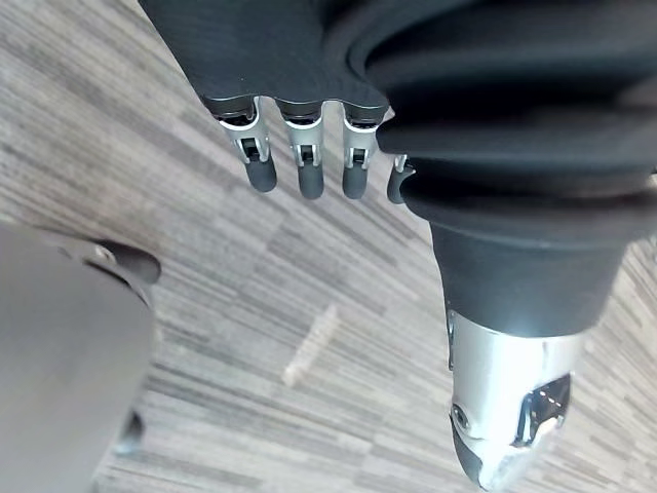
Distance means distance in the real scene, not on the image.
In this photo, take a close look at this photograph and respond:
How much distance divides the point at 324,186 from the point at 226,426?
48.8 cm

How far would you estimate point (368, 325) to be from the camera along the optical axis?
0.68 metres

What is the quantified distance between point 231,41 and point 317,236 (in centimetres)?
52.7

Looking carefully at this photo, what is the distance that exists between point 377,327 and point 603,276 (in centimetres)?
64.5

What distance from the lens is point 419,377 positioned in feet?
2.51

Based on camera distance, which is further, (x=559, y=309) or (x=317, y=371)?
(x=317, y=371)

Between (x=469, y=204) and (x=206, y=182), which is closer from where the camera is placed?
(x=469, y=204)

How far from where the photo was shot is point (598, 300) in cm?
7.2

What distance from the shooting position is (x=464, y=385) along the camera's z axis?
10.2 cm

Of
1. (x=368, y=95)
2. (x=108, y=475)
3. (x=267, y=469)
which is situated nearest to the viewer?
(x=368, y=95)

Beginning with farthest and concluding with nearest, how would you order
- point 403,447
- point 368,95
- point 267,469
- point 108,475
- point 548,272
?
point 403,447, point 267,469, point 108,475, point 368,95, point 548,272

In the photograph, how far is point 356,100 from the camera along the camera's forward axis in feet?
0.33

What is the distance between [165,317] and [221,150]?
0.962ft

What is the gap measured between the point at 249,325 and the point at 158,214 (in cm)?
24.3

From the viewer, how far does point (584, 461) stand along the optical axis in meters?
1.20

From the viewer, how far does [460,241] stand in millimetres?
69

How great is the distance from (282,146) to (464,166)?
0.54 metres

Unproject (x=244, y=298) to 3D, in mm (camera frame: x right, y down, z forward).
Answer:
(-172, 77, 560)

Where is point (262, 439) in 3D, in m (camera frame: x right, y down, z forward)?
(-0.152, 0.359, 0.607)

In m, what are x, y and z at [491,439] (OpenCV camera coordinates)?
(0.051, 0.061, 0.104)

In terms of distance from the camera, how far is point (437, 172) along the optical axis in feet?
0.23

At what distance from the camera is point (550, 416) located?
0.314 ft

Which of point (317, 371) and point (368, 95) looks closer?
point (368, 95)
